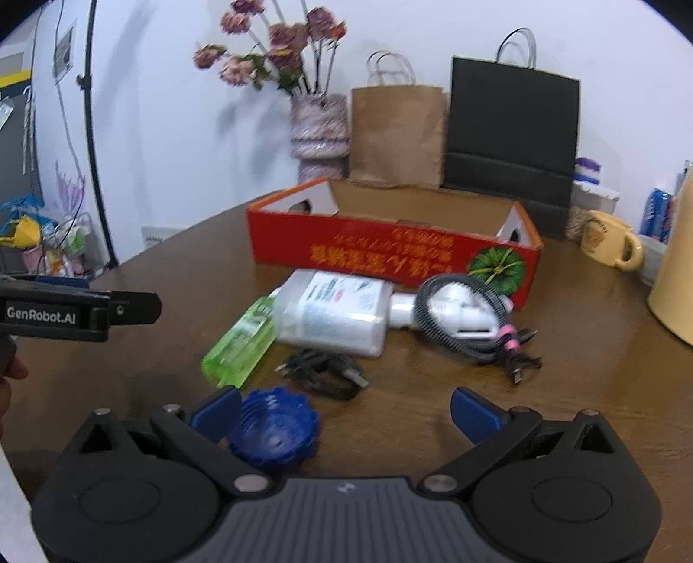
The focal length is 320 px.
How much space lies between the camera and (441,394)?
0.21m

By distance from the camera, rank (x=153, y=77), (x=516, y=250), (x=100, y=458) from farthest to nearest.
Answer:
(x=153, y=77) → (x=516, y=250) → (x=100, y=458)

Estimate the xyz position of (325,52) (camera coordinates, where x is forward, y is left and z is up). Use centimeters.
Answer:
(57.8, 5.3, 61.9)

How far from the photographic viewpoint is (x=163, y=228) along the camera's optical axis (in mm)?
1083

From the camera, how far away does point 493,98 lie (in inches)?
17.39

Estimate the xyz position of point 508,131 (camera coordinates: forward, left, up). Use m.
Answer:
(0.461, -0.289, 0.327)

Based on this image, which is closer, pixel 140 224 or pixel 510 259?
pixel 510 259

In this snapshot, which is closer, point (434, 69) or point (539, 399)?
point (539, 399)

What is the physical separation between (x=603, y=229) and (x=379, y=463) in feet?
1.74

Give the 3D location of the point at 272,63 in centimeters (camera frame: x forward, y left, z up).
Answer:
(46.6, 14.4, 47.7)

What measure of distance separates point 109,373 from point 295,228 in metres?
0.24

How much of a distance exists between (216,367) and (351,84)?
2.308ft

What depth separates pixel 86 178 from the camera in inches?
45.40

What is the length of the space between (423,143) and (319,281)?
48.2 centimetres

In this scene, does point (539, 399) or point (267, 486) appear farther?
point (539, 399)

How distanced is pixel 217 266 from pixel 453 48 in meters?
0.64

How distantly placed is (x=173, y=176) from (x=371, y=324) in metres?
1.08

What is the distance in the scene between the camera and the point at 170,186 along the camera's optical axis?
0.97 meters

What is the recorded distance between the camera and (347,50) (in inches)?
22.11

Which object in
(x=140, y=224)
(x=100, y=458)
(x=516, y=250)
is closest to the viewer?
(x=100, y=458)

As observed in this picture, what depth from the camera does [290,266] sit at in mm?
377

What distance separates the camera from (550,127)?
420mm

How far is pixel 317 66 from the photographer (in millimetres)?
496
